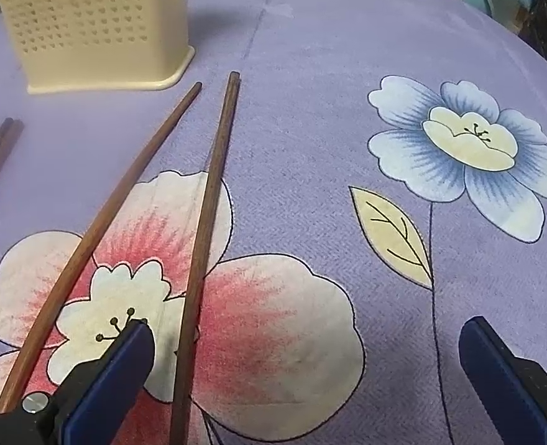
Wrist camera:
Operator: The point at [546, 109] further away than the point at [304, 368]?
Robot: Yep.
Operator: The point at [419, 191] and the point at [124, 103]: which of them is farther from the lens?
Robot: The point at [124, 103].
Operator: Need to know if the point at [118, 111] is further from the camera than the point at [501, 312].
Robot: Yep.
